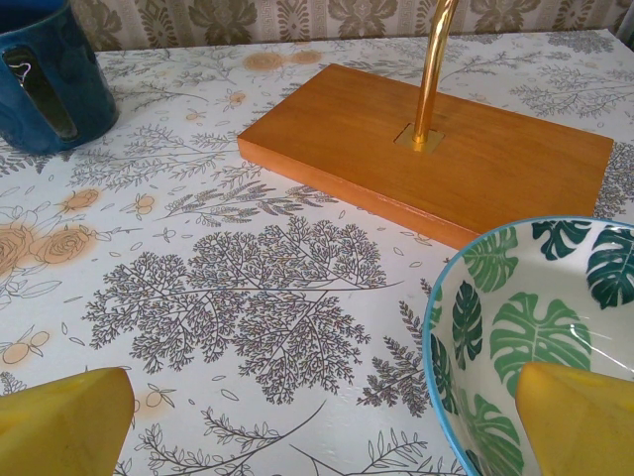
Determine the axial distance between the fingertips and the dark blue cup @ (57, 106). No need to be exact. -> Approx. 0.18 m
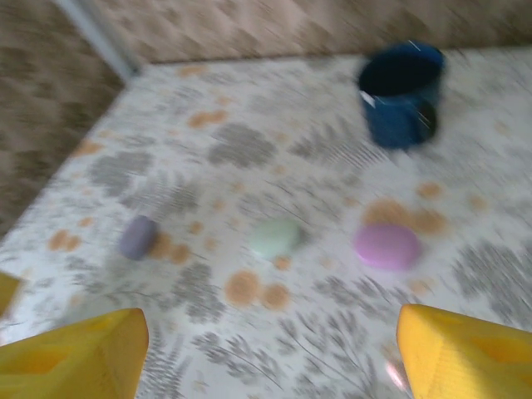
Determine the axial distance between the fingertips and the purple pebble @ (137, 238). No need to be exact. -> Approx. 0.30 m
